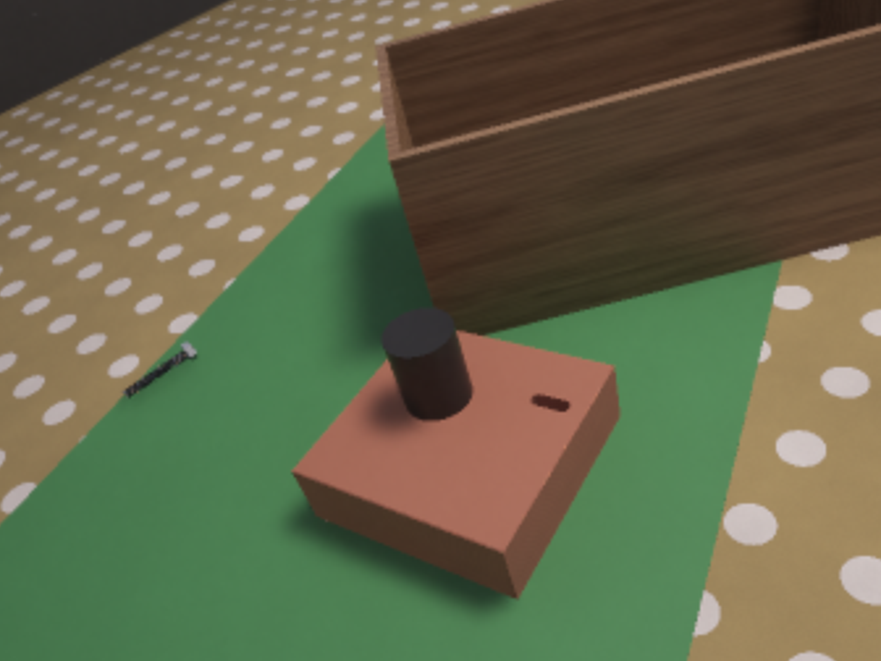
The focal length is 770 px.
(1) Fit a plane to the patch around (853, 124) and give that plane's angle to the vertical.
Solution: ~0°
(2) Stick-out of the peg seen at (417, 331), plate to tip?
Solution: ~3cm
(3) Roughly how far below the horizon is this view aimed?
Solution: ~38°
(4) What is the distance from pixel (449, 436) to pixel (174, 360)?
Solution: ~17cm
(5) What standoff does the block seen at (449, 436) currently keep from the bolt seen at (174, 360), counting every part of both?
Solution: ~12cm
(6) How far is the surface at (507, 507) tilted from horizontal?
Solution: ~1°
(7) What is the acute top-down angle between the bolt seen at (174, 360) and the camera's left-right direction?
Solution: ~43°
